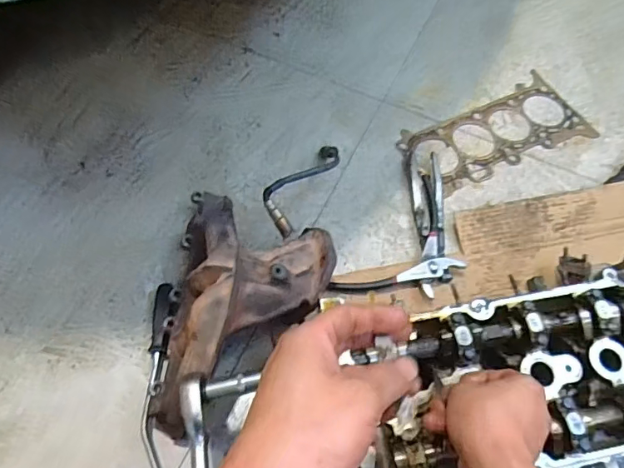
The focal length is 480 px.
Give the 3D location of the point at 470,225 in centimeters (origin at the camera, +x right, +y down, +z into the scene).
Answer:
(22.8, -1.3, 69.4)

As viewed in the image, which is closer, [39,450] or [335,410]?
[335,410]

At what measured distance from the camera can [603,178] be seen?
770 millimetres

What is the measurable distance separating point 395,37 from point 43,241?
0.704m

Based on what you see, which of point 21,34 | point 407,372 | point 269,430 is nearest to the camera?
point 269,430

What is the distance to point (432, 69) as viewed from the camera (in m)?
0.877

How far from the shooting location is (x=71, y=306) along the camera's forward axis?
0.625m

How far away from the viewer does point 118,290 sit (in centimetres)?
64.0

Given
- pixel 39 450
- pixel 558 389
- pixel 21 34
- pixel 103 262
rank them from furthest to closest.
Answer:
pixel 21 34 > pixel 103 262 > pixel 39 450 > pixel 558 389

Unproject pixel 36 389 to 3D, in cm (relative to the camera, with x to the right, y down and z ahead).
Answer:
(-32.8, 18.5, 57.4)

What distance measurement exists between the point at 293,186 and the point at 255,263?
0.743 ft

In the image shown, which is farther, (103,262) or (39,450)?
(103,262)

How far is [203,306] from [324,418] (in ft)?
1.046

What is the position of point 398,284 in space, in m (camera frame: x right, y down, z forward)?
(0.116, 0.067, 0.645)

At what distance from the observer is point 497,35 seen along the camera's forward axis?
0.928 m

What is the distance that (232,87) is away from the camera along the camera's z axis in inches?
32.98

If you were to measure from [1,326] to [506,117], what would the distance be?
0.820 metres

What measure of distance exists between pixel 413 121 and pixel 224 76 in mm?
341

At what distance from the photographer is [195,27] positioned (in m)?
0.926

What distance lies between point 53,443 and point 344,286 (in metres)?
0.377

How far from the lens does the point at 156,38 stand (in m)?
0.898

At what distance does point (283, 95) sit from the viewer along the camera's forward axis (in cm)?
82.7

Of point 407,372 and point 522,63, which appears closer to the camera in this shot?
point 407,372
